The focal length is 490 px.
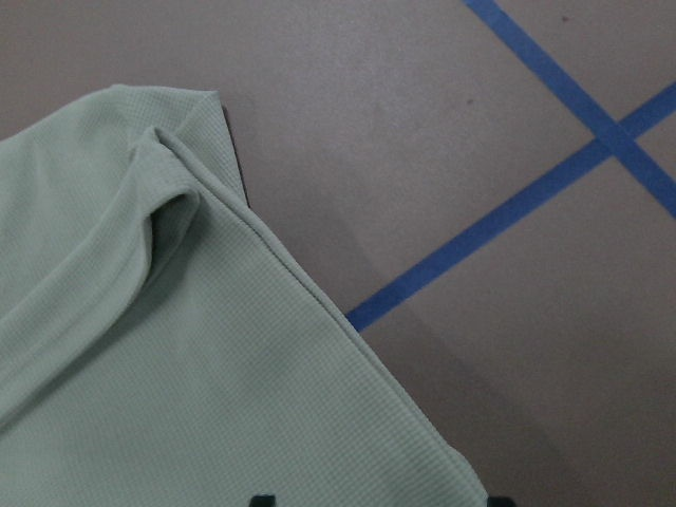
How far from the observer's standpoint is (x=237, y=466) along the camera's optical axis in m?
0.204

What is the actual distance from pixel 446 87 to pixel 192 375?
0.573 feet

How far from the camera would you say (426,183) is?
21.8cm

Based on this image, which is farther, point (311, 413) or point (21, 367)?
point (21, 367)

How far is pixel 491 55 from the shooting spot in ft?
0.735

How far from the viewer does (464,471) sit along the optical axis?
17.5cm

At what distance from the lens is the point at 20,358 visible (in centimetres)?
24.7

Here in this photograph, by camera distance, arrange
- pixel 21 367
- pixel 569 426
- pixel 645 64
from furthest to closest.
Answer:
pixel 21 367
pixel 645 64
pixel 569 426

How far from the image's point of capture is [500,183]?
21.0 centimetres

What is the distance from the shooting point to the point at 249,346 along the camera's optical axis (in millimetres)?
209

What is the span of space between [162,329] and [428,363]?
0.123 m

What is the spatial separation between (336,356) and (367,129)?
0.351ft

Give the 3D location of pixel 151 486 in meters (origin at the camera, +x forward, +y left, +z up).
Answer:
(0.212, 0.082, -0.102)

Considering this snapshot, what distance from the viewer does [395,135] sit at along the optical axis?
22.7cm

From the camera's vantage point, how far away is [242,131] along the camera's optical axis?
248 millimetres

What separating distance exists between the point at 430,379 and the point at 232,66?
0.187m

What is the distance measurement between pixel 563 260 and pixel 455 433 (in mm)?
82

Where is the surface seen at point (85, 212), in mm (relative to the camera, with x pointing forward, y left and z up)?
(261, 136, 21)

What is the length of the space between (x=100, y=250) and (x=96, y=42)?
0.131 meters

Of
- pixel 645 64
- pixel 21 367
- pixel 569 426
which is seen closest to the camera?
pixel 569 426

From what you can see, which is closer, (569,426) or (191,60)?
(569,426)

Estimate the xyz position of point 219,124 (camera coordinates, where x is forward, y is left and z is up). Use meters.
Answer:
(0.247, 0.061, 0.065)

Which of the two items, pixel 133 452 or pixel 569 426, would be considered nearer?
pixel 569 426
